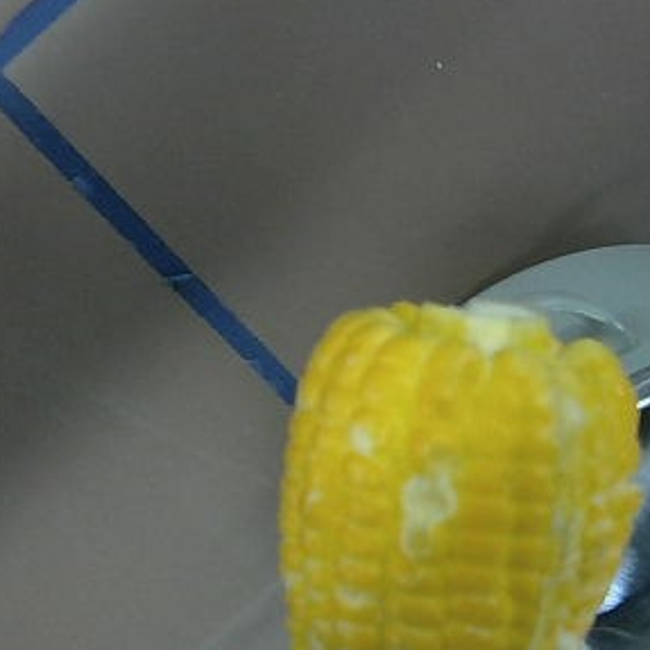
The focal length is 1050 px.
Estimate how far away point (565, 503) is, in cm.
13.5
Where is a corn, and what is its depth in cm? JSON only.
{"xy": [463, 499], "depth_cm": 13.0}
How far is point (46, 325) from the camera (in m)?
0.403
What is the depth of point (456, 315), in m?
0.146
